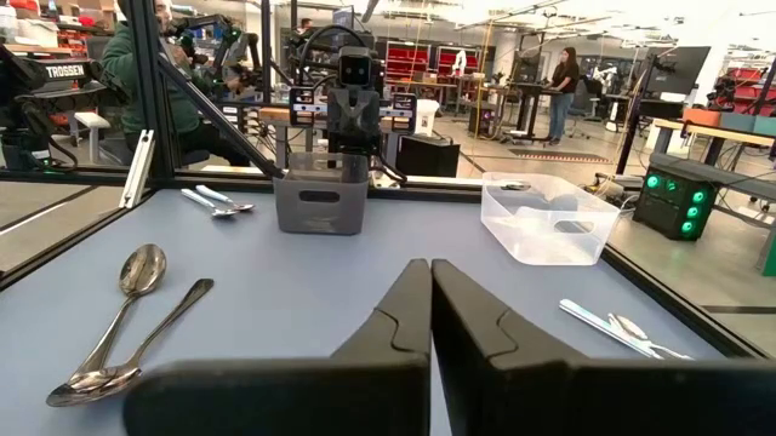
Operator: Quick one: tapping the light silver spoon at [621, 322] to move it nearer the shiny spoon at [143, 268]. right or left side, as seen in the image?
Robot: right
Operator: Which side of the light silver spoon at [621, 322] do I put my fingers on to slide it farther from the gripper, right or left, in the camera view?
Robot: left
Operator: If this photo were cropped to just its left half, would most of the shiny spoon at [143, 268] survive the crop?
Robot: yes
